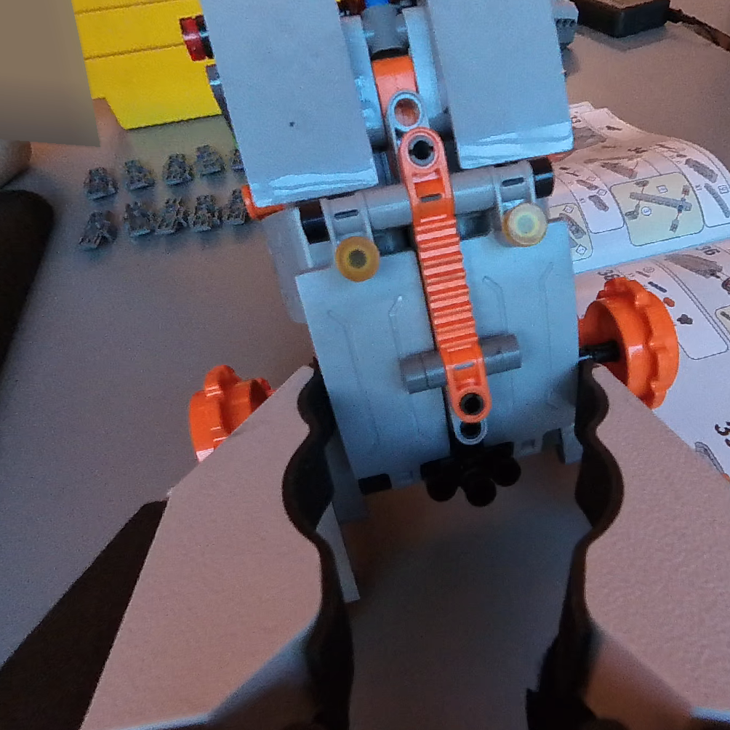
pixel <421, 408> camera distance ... 129 mm.
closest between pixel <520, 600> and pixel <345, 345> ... Pixel <345, 345>.
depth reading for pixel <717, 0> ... 540 mm.
